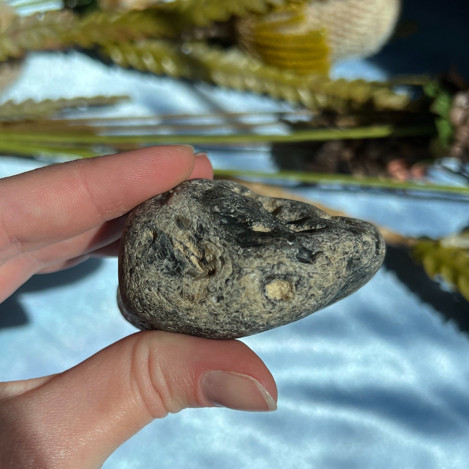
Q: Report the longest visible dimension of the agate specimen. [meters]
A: roughly 0.055 metres
